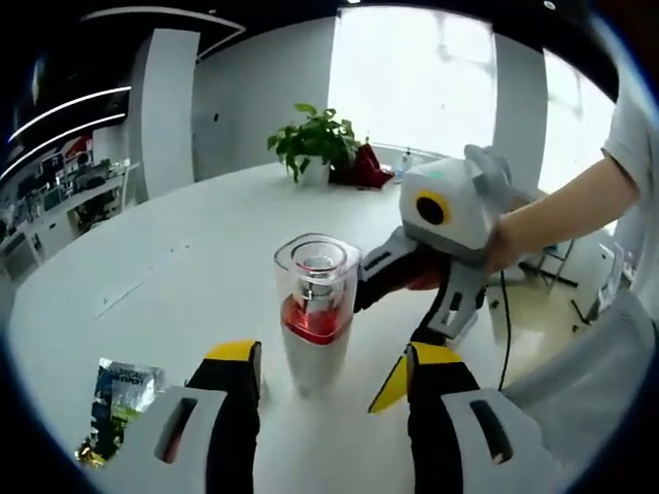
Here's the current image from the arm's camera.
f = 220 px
1. How much greater is the camera distance to point (276, 396) than to point (392, 428)?
0.03 m
2. Order point (168, 225) and point (461, 149) by distance to the camera: which is closest?
point (168, 225)
3. What's the z-distance of point (373, 245) from the camera?
0.47 m
4. Between point (276, 396) and point (373, 245), how far is it?
0.36 m
5. Taking 0.4 m as the threshold, is point (367, 414) beyond it from the camera? (yes/no)
no
6. distance camera point (258, 103)
2.21 m
